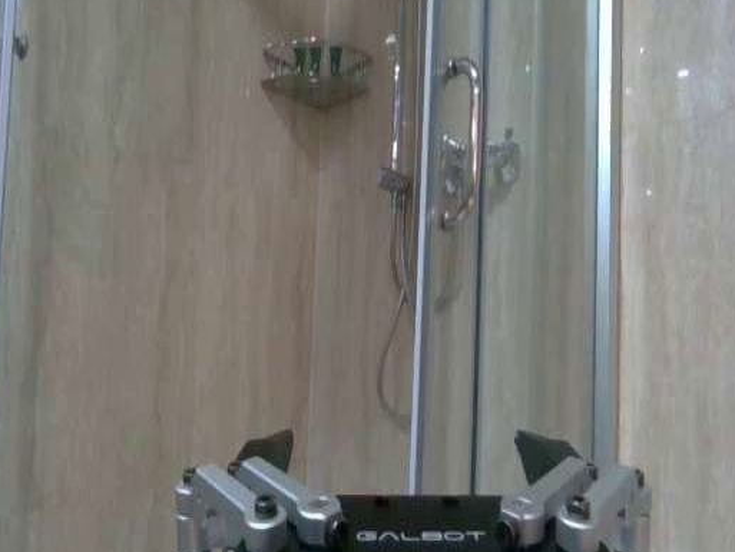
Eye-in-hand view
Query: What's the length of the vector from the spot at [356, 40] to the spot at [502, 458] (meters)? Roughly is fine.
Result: Roughly 0.96 meters in a straight line.
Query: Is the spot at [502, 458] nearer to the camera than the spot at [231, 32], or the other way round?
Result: Going with the spot at [502, 458].
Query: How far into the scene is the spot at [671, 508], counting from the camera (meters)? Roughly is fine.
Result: I'd say 0.72 meters.
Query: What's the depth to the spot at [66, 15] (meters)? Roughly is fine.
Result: Estimated at 1.02 meters.
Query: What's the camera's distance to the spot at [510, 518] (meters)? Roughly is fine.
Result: Close to 0.13 meters.
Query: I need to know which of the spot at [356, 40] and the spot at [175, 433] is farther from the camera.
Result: Probably the spot at [356, 40].
